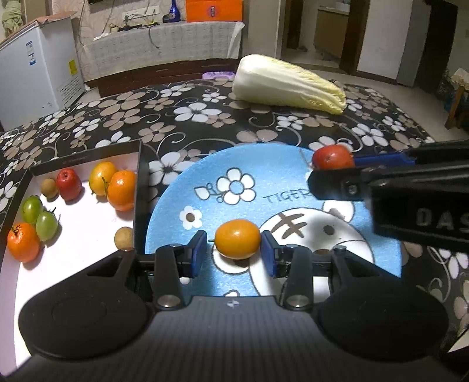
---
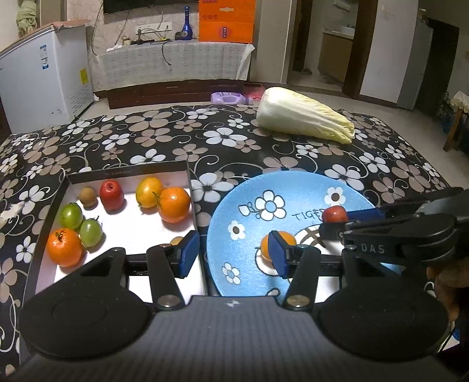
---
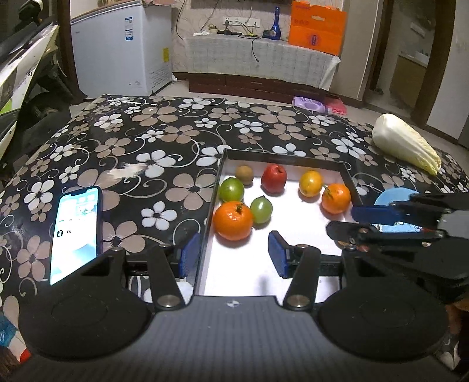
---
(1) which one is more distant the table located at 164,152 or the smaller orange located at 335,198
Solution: table
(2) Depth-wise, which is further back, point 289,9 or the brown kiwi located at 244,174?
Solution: point 289,9
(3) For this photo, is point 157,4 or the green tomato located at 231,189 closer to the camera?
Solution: green tomato located at 231,189
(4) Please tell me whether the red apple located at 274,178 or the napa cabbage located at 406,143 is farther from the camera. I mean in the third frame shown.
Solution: napa cabbage
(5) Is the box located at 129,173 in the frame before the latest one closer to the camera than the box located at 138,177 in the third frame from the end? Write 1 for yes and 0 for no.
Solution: 0
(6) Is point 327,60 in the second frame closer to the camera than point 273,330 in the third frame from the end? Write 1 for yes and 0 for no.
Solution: 0
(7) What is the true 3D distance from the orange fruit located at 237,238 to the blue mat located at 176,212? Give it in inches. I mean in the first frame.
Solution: 2.6
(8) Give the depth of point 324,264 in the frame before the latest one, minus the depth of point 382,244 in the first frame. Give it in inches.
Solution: -2.6
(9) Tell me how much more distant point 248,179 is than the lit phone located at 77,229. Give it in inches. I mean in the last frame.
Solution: 3.1
